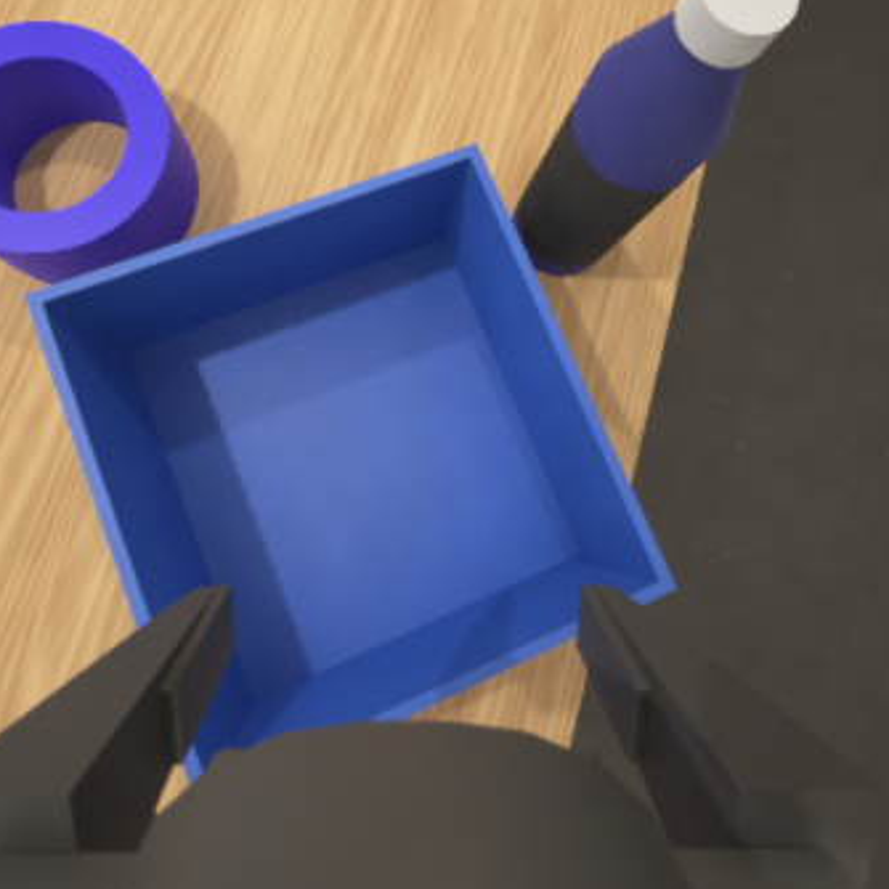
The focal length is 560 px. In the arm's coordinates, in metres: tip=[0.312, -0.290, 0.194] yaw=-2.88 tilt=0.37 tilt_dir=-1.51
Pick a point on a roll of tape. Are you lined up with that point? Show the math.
Roll of tape: at (17, 110)
Going straight down, the gripper lands at: (380, 534)
Offset right in the picture ≈ -0.181 m
Offset up in the picture ≈ 0.208 m
Picture right, in the arm's axes = (cos(yaw), sin(yaw)) = (cos(-2.88), sin(-2.88)) = (-0.966, -0.259)
Picture up, in the arm's axes = (-sin(yaw), cos(yaw)) = (0.259, -0.966)
Move = offset right · picture right + offset up · picture up = -0.181 · (-0.966, -0.259) + 0.208 · (0.259, -0.966) = (0.229, -0.154) m
Goal = tip + move = (0.312, -0.290) + (0.229, -0.154) = (0.541, -0.444) m
Length of the move = √(0.229² + (-0.154)²) = 0.276 m
Lined up (within 0.02 m)? 0.276 ≥ 0.02, so no
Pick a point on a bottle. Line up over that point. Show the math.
Bottle: at (654, 110)
Going straight down, the gripper lands at: (380, 534)
Offset right in the picture ≈ 0.088 m
Offset up in the picture ≈ 0.150 m
Picture right, in the arm's axes = (cos(yaw), sin(yaw)) = (cos(-2.88), sin(-2.88)) = (-0.966, -0.259)
Picture up, in the arm's axes = (-sin(yaw), cos(yaw)) = (0.259, -0.966)
Move = offset right · picture right + offset up · picture up = 0.088 · (-0.966, -0.259) + 0.150 · (0.259, -0.966) = (-0.046, -0.168) m
Goal = tip + move = (0.312, -0.290) + (-0.046, -0.168) = (0.266, -0.458) m
Length of the move = √((-0.046)² + (-0.168)²) = 0.174 m
Lined up already (within 0.02 m)? 0.174 ≥ 0.02, so no
